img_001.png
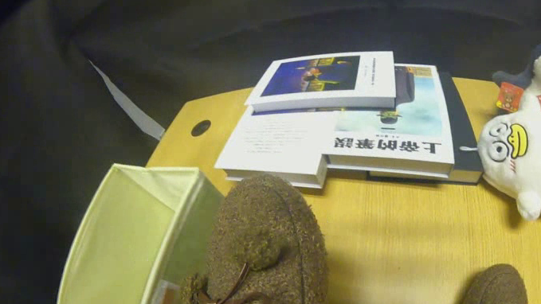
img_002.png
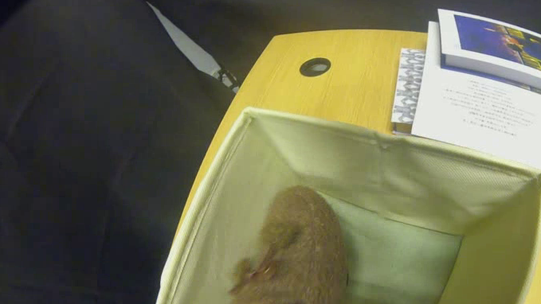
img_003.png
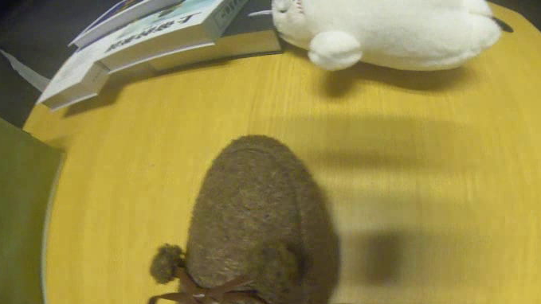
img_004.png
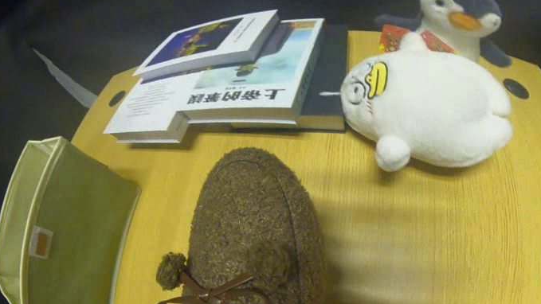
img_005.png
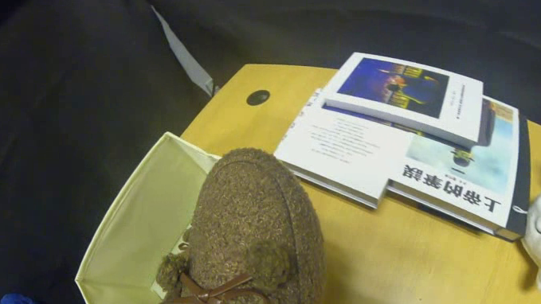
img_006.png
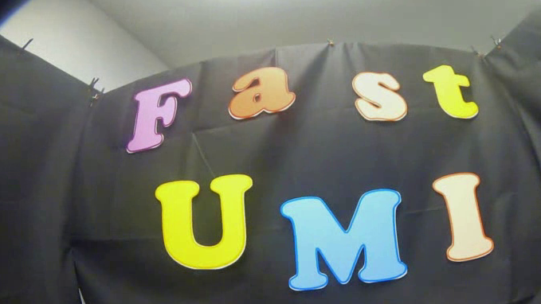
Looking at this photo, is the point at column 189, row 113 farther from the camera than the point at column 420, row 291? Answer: yes
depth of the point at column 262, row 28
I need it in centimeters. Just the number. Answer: 173
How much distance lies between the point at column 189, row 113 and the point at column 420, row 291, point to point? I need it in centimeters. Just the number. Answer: 106
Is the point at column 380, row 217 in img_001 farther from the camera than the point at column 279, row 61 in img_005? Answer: no
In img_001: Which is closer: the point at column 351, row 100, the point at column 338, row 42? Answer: point at column 351, row 100
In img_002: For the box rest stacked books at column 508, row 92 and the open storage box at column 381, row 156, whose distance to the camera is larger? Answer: box rest stacked books
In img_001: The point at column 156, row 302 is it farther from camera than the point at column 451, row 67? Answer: no
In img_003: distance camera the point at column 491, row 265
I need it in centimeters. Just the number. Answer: 12
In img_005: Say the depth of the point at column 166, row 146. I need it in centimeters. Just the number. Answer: 34
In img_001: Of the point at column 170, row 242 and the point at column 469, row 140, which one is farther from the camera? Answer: point at column 469, row 140
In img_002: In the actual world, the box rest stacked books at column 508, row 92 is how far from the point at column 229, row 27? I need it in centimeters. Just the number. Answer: 67
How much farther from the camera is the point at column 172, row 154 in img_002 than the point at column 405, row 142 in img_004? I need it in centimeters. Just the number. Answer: 50
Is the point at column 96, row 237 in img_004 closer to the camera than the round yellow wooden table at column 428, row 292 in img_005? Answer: no
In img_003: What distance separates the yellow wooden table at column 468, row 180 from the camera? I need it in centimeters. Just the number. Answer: 15
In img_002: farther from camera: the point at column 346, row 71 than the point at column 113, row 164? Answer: no
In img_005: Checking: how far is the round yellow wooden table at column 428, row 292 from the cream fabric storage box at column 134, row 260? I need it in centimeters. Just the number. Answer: 44
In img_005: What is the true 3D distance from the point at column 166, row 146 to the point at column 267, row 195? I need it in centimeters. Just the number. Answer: 26
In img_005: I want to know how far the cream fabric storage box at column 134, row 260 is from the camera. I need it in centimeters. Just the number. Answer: 34
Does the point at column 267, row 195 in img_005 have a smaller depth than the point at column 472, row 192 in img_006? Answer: yes
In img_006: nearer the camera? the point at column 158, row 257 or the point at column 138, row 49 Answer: point at column 158, row 257
